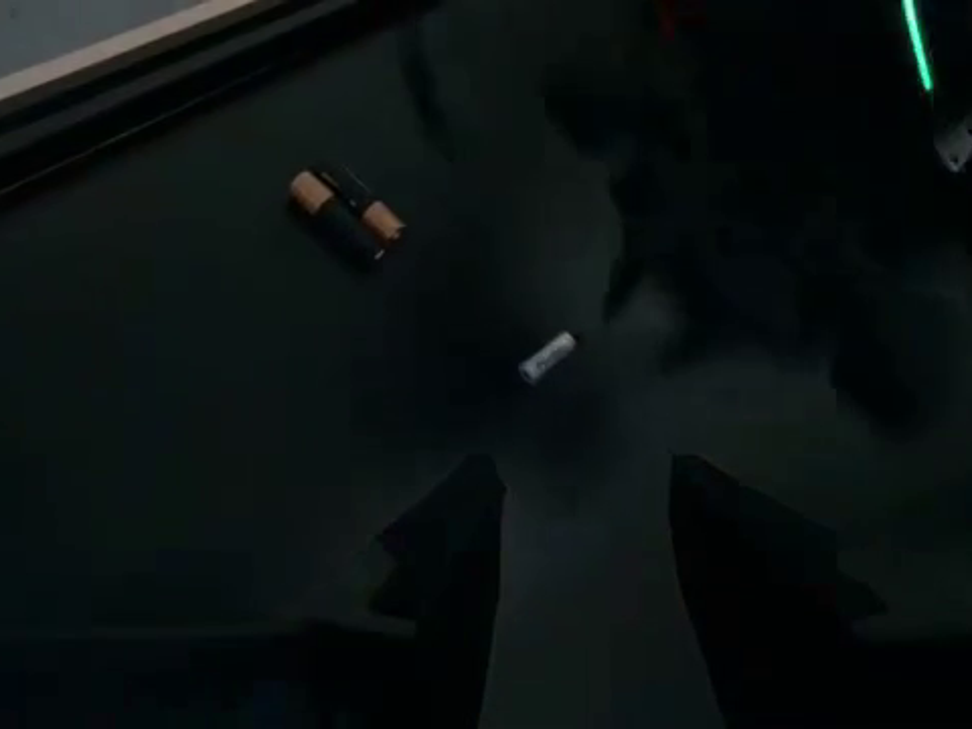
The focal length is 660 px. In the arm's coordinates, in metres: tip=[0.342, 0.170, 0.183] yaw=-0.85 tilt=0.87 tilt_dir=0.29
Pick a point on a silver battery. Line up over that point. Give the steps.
Silver battery: pixel (563, 343)
Where the gripper would land: (342, 584)
Error right in the picture ≈ 0.096 m
Error up in the picture ≈ 0.120 m
Picture right, in the arm's axes = (cos(yaw), sin(yaw)) = (cos(-0.85), sin(-0.85)) = (0.660, -0.751)
Picture up, in the arm's axes = (-sin(yaw), cos(yaw)) = (0.751, 0.660)
Move = error right * picture right + error up * picture up = 0.096 * (0.660, -0.751) + 0.120 * (0.751, 0.660) = (0.153, 0.007) m
Target = tip + move = (0.342, 0.170) + (0.153, 0.007) = (0.495, 0.177) m
Distance to move = sqrt(0.153^2 + 0.007^2) = 0.153 m
Already lined up (within 0.02 m)? 0.153 >= 0.02, so no
